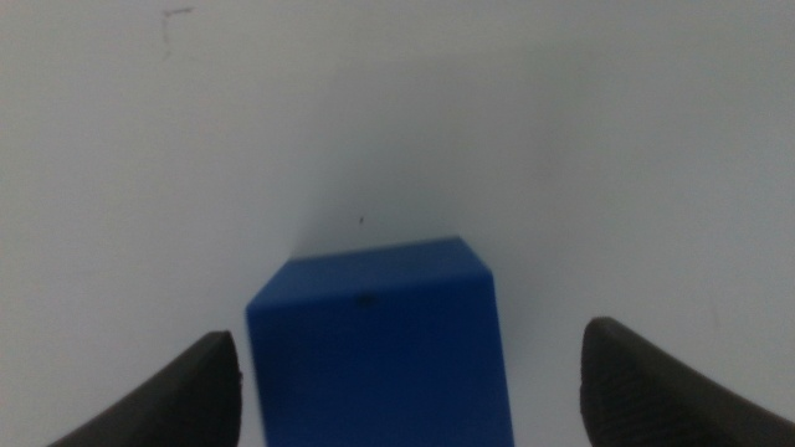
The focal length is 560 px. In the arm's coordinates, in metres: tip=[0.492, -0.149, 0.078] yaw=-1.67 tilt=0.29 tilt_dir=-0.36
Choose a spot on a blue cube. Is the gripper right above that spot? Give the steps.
Blue cube: pixel (378, 342)
Where the gripper would land: (410, 353)
Offset right in the picture ≈ -0.007 m
Offset up in the picture ≈ 0.003 m
Picture right, in the arm's axes = (cos(yaw), sin(yaw)) = (cos(-1.67), sin(-1.67)) = (-0.099, -0.995)
Picture up, in the arm's axes = (-sin(yaw), cos(yaw)) = (0.995, -0.099)
Move = offset right · picture right + offset up · picture up = -0.007 · (-0.099, -0.995) + 0.003 · (0.995, -0.099) = (0.004, 0.007) m
Goal = tip + move = (0.492, -0.149) + (0.004, 0.007) = (0.496, -0.142) m
Distance to move = √(0.004² + 0.007²) = 0.008 m
Lined up (within 0.02 m)? 0.008 < 0.02, so yes
